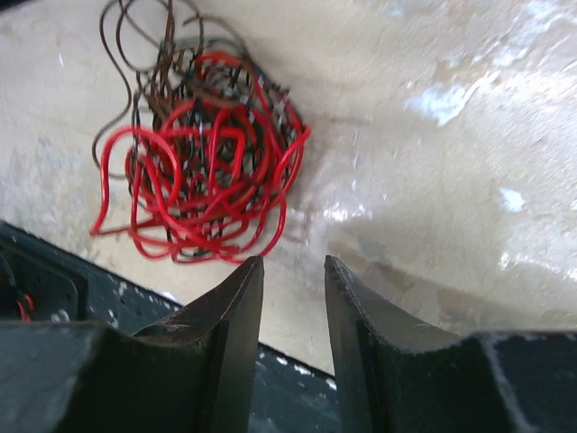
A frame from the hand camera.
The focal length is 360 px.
point [29, 118] depth estimate: 27.9 cm.
point [288, 155] depth estimate: 15.4 cm.
proximity winner point [530, 289] vs point [286, 363]: Point [530, 289].
point [450, 78] distance from viewpoint: 14.0 cm.
point [482, 101] camera range: 13.6 cm.
